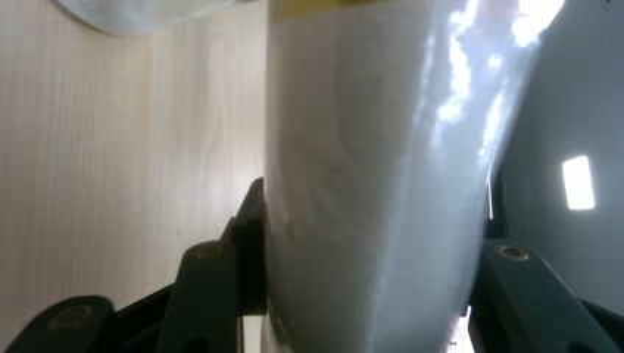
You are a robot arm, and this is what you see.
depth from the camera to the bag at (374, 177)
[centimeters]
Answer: 5.8 cm
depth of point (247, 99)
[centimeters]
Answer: 30.3 cm
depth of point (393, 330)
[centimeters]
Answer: 6.4 cm
